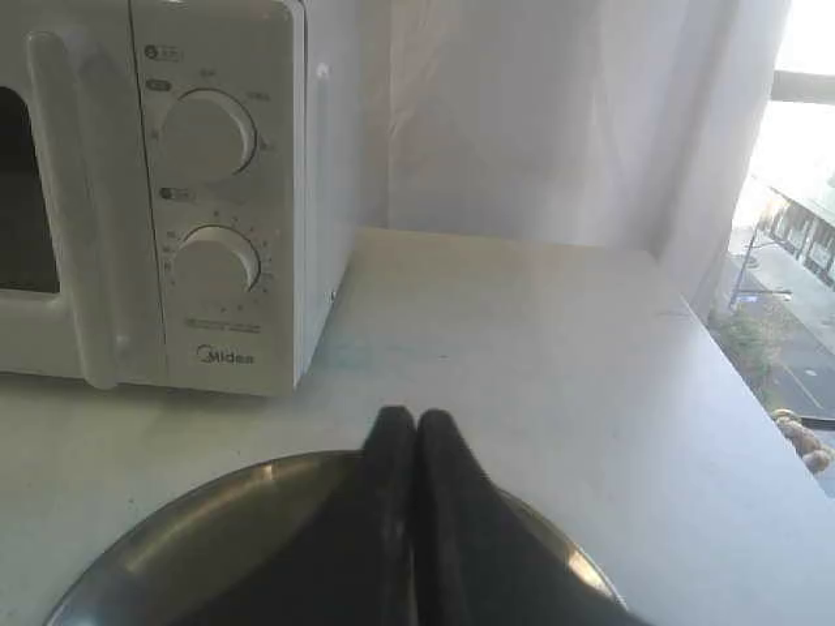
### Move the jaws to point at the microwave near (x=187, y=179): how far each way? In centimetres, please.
11.9 cm to the left; 0.5 cm up.

